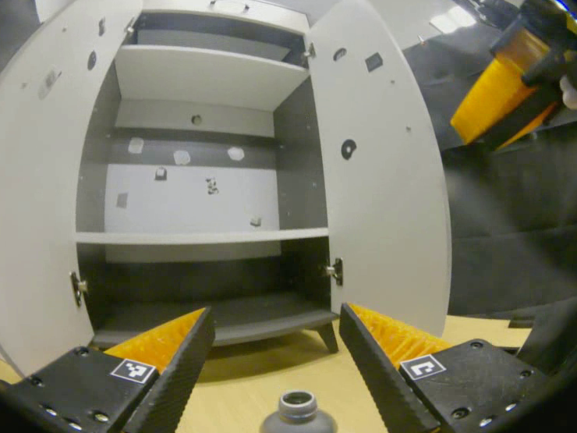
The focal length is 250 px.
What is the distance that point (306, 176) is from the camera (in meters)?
0.571

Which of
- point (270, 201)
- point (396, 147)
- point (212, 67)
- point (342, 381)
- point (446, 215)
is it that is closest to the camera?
point (446, 215)

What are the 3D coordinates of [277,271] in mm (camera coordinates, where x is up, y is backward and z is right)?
(-180, -695, -29)

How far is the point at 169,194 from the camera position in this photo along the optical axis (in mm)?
582

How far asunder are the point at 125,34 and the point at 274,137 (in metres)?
0.545

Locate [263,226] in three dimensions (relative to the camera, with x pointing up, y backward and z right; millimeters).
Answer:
(-33, -708, -70)

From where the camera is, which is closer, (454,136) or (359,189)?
(359,189)

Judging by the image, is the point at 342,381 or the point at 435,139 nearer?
the point at 435,139

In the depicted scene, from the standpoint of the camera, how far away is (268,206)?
2.359ft

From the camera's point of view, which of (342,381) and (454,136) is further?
(454,136)

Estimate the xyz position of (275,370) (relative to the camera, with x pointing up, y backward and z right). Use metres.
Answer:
(-0.377, -0.439, -0.023)

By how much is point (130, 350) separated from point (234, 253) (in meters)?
0.557

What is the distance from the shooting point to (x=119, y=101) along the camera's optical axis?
1.637 feet

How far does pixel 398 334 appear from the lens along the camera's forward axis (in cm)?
10.4

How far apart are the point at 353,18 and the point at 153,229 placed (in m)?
0.719

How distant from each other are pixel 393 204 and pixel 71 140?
1.538ft

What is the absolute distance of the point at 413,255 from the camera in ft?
1.024

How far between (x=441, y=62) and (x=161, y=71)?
1177 mm

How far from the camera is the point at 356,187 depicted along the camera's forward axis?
16.16 inches

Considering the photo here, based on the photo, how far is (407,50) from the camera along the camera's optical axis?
0.929 m

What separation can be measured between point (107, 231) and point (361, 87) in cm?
65.9

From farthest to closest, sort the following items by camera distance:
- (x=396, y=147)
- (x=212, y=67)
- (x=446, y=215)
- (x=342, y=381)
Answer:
(x=212, y=67) > (x=342, y=381) > (x=396, y=147) > (x=446, y=215)

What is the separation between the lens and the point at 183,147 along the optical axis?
604mm
